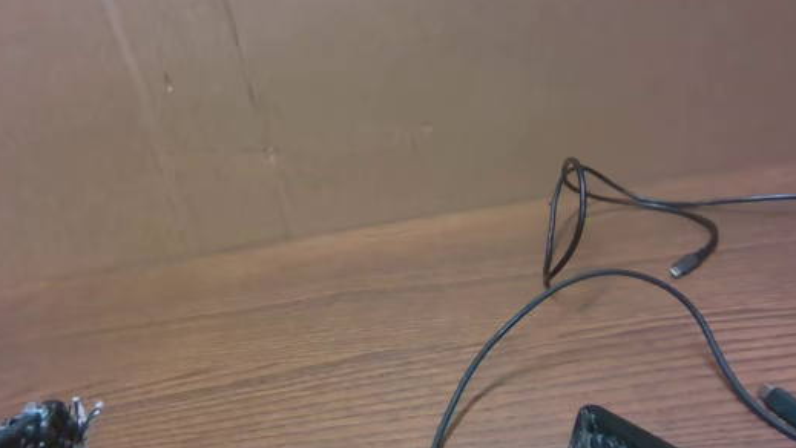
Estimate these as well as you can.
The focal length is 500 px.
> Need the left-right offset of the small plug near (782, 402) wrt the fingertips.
Right by 9.7 in
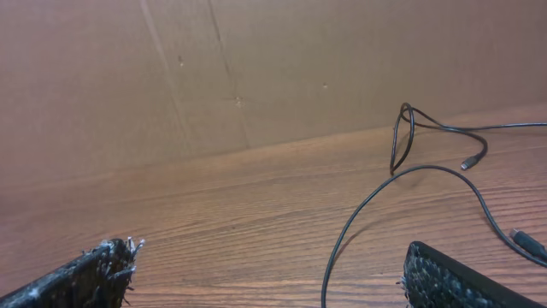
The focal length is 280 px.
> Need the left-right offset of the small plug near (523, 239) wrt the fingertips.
Right by 9.7 in
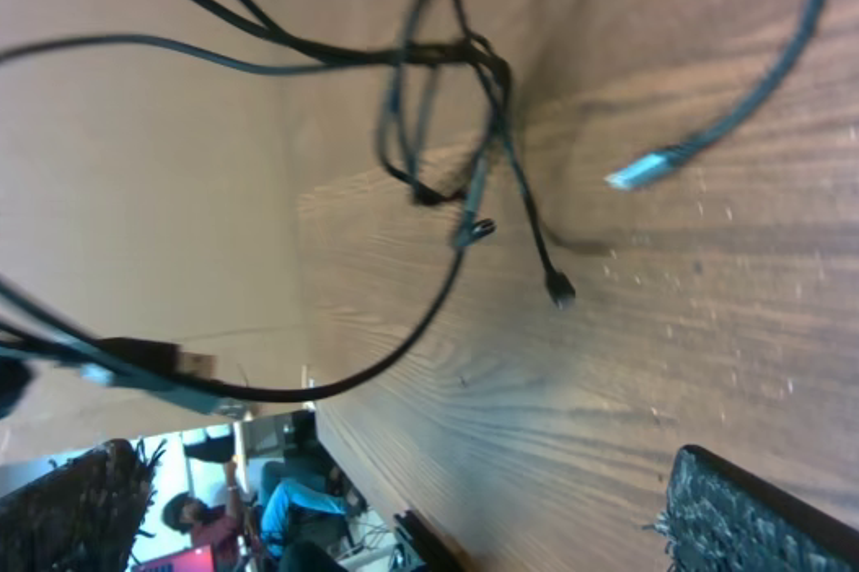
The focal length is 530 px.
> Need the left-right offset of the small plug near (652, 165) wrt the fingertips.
Right by 4.3 in
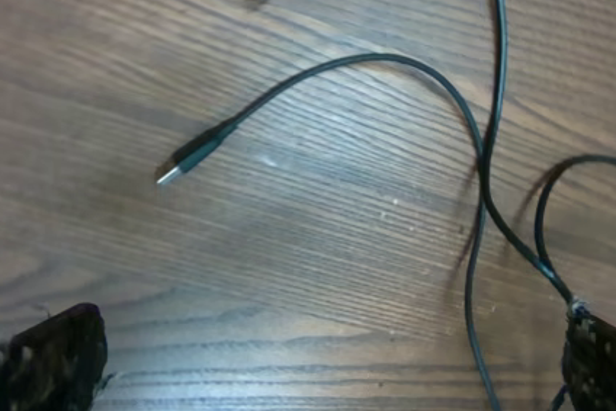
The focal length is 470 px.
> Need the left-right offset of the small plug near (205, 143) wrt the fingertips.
Left by 2.8 in
